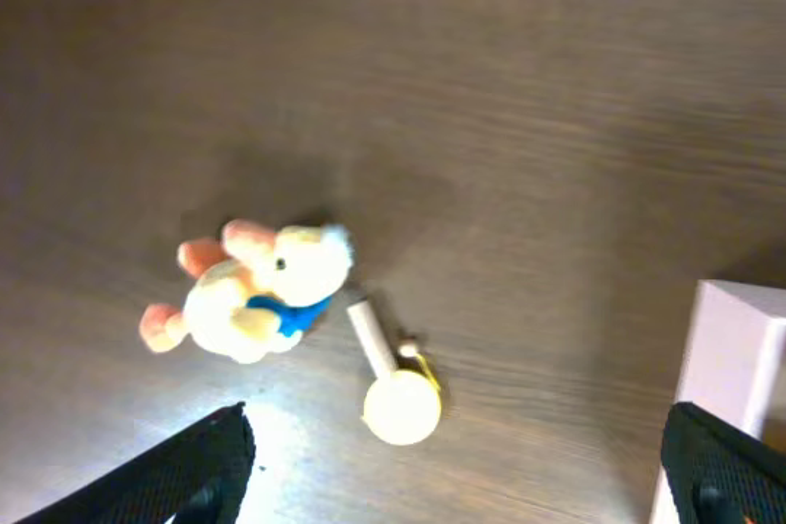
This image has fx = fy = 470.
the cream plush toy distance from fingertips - 21.8 cm.
